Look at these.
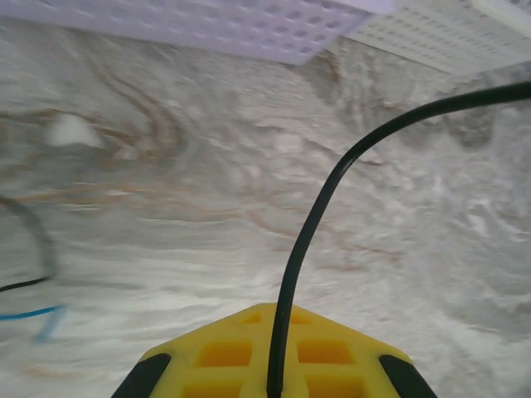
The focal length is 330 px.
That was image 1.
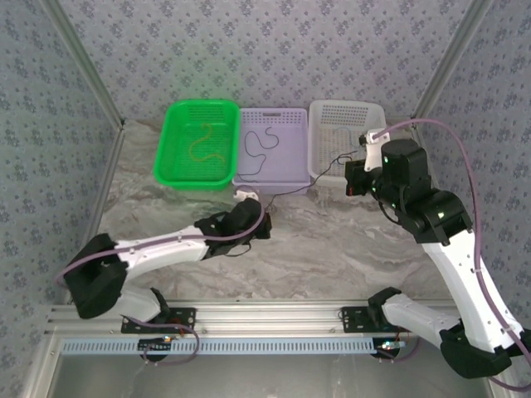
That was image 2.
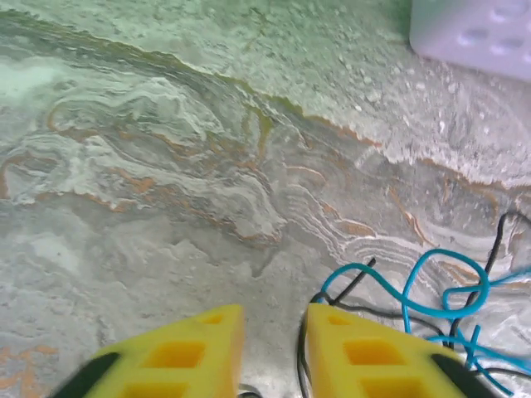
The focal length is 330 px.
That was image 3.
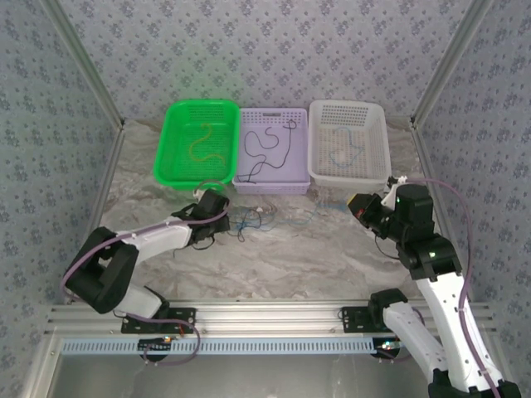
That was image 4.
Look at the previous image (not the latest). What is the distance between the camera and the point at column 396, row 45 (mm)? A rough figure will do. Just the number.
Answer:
139
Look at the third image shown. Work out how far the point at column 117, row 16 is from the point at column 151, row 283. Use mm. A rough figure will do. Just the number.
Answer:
99
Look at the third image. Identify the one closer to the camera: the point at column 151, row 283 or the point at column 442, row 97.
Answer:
point at column 151, row 283
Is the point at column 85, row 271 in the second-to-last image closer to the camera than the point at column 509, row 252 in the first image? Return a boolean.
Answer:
true
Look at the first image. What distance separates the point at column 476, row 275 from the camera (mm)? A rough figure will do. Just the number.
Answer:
315
